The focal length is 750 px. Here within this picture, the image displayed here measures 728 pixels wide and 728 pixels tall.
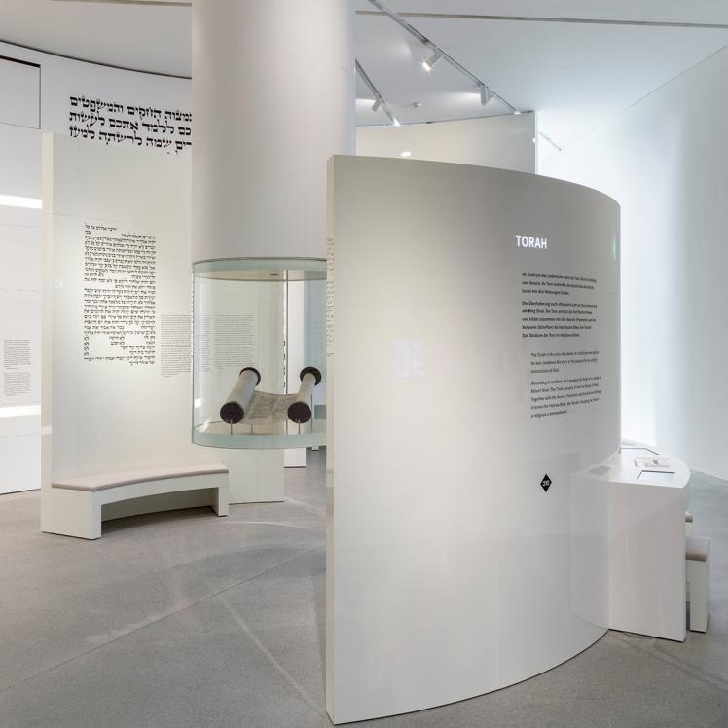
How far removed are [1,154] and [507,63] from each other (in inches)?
184

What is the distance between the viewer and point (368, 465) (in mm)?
2516

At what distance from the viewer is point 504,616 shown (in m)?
2.78

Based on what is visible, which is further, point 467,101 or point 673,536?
point 467,101

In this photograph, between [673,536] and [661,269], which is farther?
[661,269]

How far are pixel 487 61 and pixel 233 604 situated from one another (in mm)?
5676

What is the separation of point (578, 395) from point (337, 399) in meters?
1.13

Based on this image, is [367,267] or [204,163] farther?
[204,163]

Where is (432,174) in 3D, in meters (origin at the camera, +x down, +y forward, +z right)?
(-0.65, 2.56, 0.23)

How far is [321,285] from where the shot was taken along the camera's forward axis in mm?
3602

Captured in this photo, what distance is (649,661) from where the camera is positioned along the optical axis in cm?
300

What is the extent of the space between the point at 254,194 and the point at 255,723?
2175 millimetres

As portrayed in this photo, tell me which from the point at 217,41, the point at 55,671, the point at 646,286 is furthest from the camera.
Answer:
the point at 646,286

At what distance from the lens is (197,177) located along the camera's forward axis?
11.9ft

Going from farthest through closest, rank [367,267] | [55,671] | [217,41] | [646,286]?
[646,286] → [217,41] → [55,671] → [367,267]

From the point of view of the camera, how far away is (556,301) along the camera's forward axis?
2.93m

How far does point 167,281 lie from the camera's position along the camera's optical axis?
18.5 ft

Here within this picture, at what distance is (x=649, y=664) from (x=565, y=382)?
116cm

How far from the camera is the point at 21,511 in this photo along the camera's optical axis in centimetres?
574

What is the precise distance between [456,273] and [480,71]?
5.54 metres

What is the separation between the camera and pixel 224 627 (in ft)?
11.1

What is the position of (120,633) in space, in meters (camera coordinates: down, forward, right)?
(1.19, 3.32, -1.08)

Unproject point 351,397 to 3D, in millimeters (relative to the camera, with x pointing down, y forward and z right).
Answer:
(111, 2482, -40)
